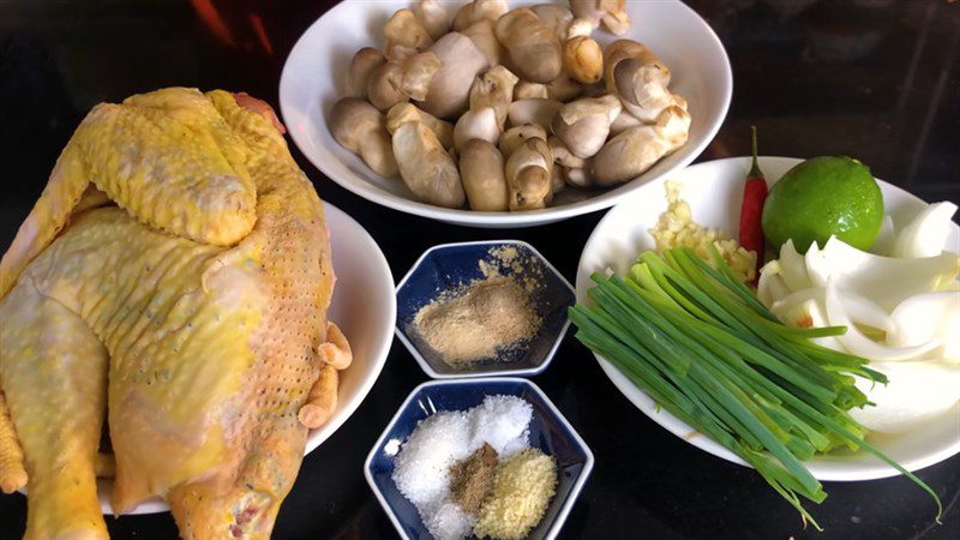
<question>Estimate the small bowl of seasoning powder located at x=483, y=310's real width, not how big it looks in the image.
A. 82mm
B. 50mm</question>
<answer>A.</answer>
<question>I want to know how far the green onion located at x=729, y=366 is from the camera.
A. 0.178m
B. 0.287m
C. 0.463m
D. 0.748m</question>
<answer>C.</answer>
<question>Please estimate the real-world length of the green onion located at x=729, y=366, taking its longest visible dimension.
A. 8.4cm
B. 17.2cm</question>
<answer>B.</answer>
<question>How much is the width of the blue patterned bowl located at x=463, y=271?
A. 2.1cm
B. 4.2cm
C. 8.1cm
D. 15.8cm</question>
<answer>C.</answer>
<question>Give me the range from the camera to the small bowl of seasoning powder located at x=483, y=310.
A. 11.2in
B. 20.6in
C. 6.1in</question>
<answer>B.</answer>
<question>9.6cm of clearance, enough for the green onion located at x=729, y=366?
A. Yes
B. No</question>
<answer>A.</answer>
